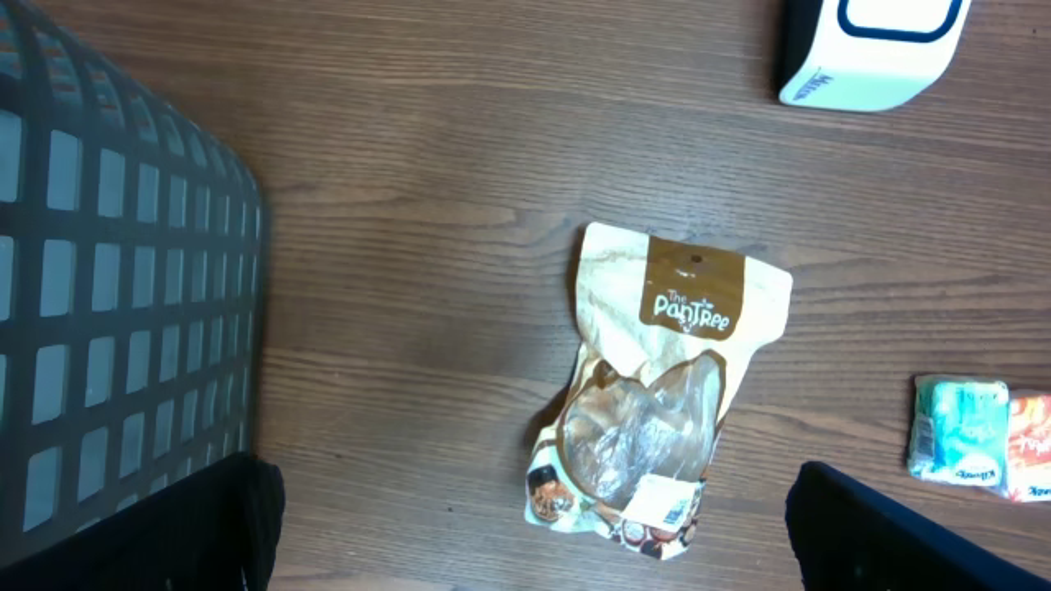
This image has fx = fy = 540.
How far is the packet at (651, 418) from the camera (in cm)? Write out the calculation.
Real span ≈ 21.2 cm
Edge pixels: (621, 544), (693, 247)
Apparent span = √((693 − 621)² + (544 − 247)²) = 306 px
Depth = focal length × real span / apparent span = 540 × 21.2 / 306 = 37.4 cm
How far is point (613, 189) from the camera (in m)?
0.39
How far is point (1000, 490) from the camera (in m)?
0.38
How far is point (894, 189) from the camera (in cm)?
39.4
